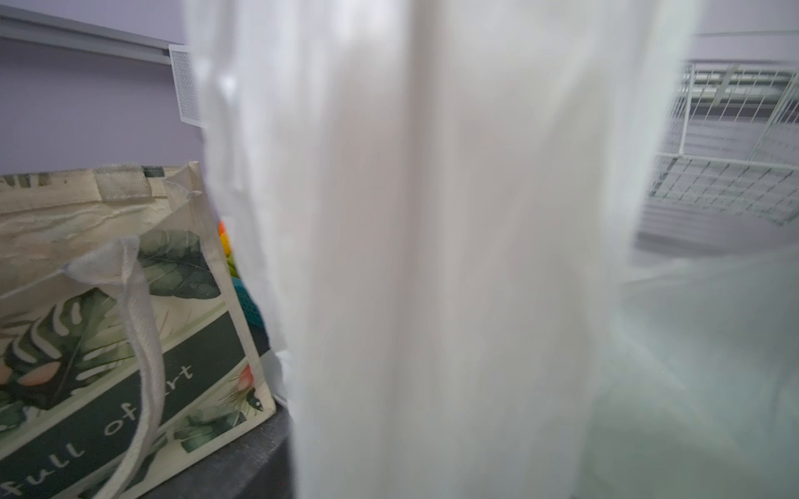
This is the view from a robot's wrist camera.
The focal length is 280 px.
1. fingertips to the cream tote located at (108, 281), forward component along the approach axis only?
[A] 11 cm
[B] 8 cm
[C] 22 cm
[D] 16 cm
B
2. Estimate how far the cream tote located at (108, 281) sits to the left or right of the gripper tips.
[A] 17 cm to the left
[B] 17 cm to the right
A
